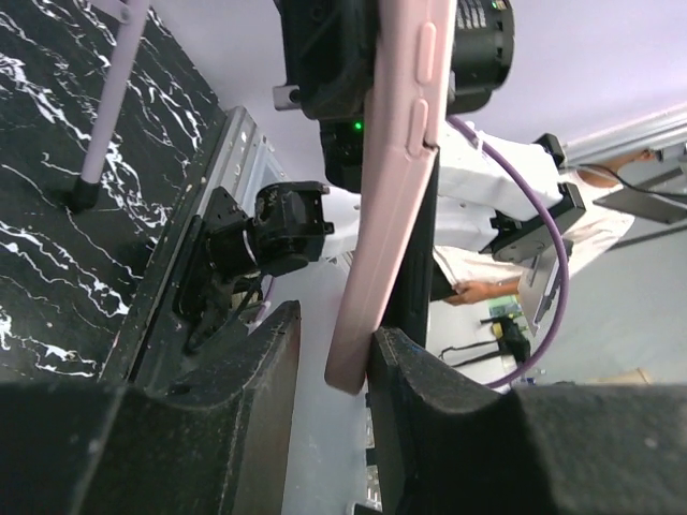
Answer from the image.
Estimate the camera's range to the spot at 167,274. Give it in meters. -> 0.426 meters.
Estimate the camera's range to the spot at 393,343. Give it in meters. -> 0.104 meters.
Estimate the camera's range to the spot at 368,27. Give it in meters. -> 0.100 meters.
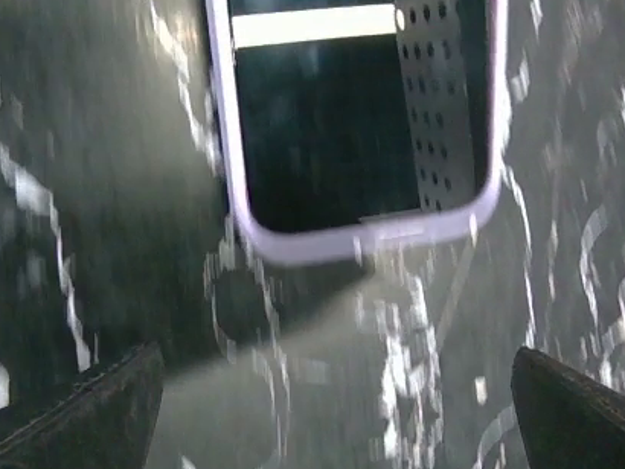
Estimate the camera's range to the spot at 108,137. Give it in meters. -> 0.146 meters.
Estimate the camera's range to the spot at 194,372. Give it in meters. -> 0.168 meters.
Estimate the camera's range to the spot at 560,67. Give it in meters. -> 0.183 meters.
